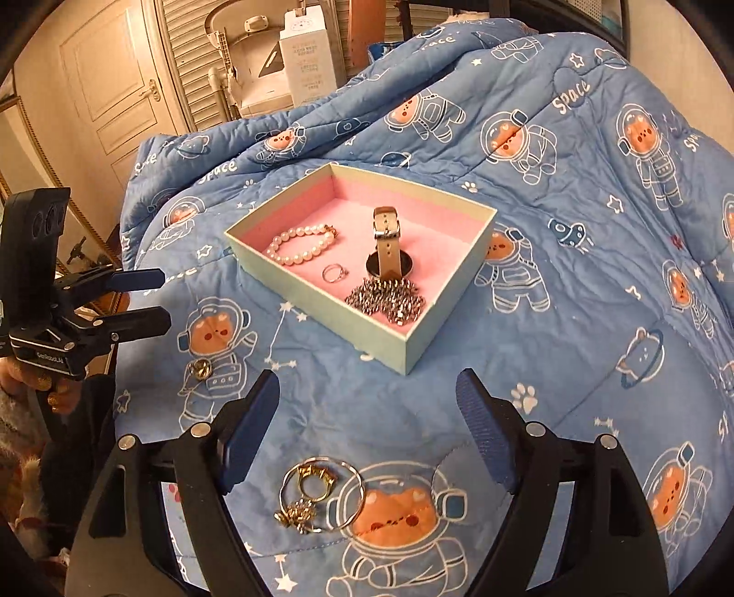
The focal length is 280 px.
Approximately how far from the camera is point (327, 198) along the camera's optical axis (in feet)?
1.08

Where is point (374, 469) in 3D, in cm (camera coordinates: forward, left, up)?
(14.7, -0.5, -10.4)

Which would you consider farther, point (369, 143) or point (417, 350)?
point (369, 143)

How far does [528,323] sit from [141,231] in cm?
57.8

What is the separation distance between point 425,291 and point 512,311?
74 mm

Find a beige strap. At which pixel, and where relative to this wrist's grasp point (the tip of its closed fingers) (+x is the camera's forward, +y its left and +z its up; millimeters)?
(388, 243), offset (75, -15, 75)

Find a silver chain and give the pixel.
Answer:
[388, 299]

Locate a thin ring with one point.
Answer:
[332,273]

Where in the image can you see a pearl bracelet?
(301,243)

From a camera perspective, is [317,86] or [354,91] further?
[317,86]

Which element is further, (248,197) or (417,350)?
(248,197)

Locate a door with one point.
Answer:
(114, 92)

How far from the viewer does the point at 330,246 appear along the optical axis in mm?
280

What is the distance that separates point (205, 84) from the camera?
0.96m

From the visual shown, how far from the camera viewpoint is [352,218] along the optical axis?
30.7 cm

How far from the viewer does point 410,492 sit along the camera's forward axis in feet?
0.45

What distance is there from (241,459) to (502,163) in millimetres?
377

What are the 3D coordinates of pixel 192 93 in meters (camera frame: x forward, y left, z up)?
(0.983, 0.912, 1.063)

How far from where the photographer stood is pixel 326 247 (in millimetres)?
279

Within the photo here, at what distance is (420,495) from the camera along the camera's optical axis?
0.441 feet

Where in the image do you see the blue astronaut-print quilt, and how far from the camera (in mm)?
[573,256], 232 mm

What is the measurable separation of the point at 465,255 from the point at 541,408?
11.9 centimetres

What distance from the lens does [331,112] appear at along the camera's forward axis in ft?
1.19
